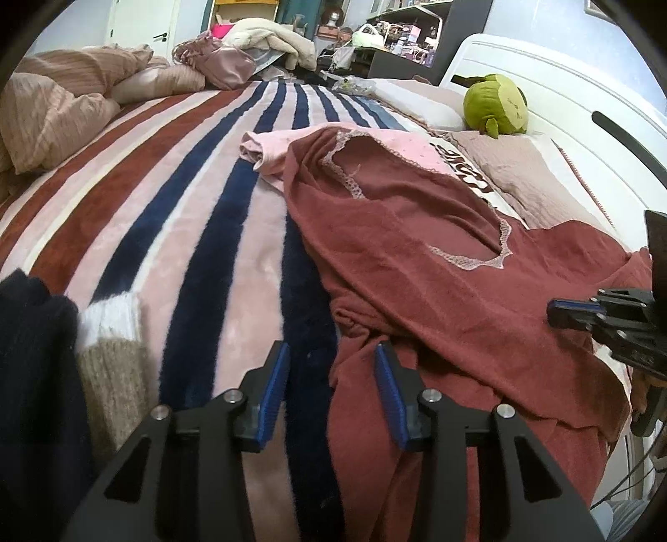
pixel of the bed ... (174, 233)
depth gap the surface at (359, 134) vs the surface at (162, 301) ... 3.8 inches
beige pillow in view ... Y
